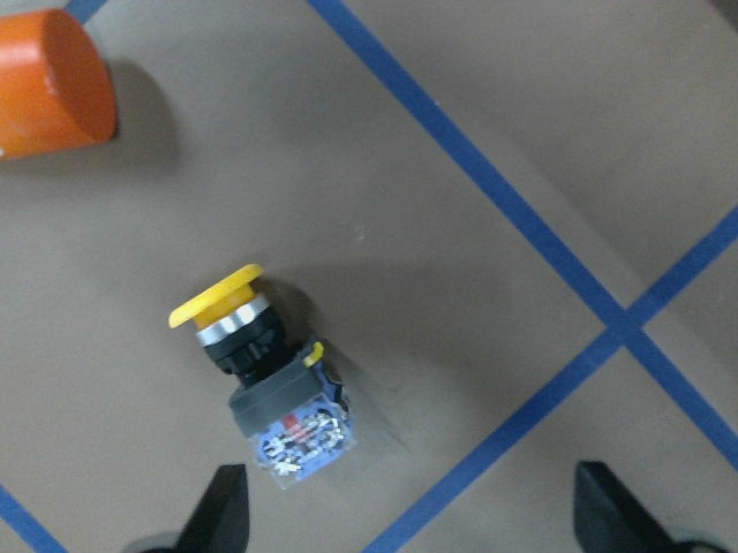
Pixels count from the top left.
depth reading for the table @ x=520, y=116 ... 21.3 centimeters
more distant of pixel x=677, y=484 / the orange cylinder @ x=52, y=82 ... Pixel x=677, y=484
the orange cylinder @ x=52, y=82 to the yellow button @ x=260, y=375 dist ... 11.7 centimeters
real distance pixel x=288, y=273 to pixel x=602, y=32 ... 15.8 centimeters
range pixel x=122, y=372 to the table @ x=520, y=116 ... 19.2 centimeters
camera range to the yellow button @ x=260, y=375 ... 19.0 centimeters
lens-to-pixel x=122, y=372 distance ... 21.9 centimeters
